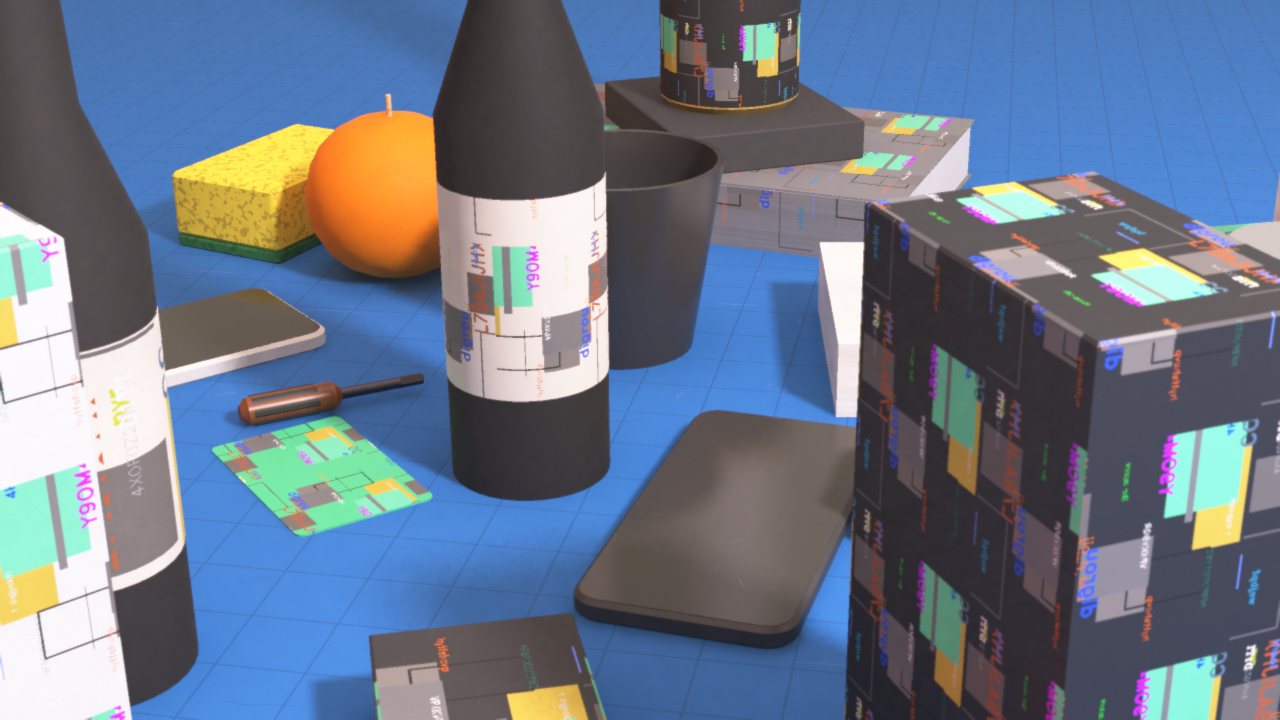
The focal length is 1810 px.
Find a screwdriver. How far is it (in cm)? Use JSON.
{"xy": [311, 399], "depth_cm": 72.7}
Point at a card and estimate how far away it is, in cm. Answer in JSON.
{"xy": [320, 476], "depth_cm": 68.1}
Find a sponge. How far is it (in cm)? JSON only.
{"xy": [251, 197], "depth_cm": 89.0}
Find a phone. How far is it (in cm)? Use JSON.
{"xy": [729, 532], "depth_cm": 62.2}
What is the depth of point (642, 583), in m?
0.591
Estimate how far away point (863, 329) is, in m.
0.447
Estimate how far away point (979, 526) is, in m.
0.407
